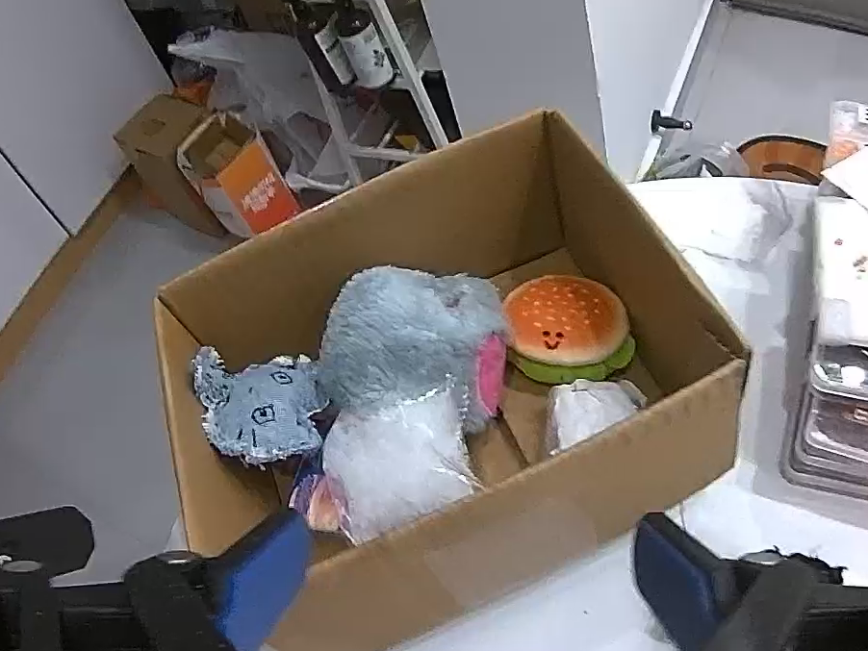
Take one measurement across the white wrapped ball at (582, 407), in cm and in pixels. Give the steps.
Physical size ≈ 4.1 cm
Opposite edges: (546, 425), (631, 384)
Apparent size = √((631 - 546)² + (425 - 384)²) = 94 px
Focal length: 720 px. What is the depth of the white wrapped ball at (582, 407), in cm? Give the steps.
Distance from the camera = focal length · physical size / apparent size = 720 · 4.1 / 94 = 31.4 cm
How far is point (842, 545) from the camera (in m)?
0.27
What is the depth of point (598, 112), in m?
0.99
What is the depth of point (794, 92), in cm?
141.2
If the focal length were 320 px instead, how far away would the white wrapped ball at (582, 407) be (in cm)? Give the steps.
Distance from the camera = focal length · physical size / apparent size = 320 · 4.1 / 94 = 14.0 cm
